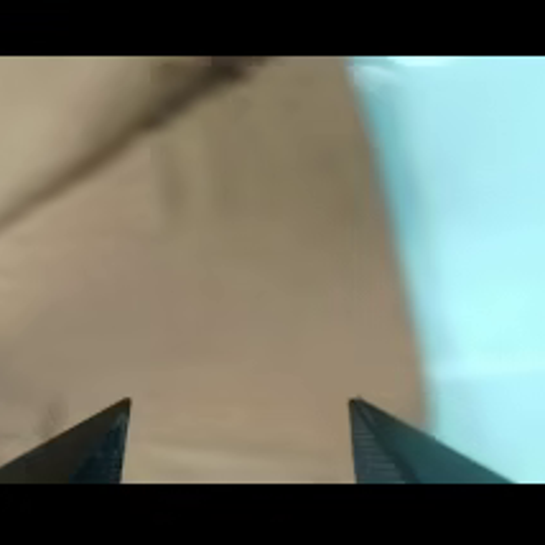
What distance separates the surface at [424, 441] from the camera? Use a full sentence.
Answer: Looking through the camera, the surface at [424, 441] is about 0.157 meters away.
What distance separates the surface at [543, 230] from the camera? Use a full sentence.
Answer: Looking through the camera, the surface at [543, 230] is about 0.198 meters away.
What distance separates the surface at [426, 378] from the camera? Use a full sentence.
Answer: Looking through the camera, the surface at [426, 378] is about 0.242 meters away.
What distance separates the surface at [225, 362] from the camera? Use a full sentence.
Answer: Looking through the camera, the surface at [225, 362] is about 0.303 meters away.
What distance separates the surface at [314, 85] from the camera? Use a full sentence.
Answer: Looking through the camera, the surface at [314, 85] is about 0.228 meters away.
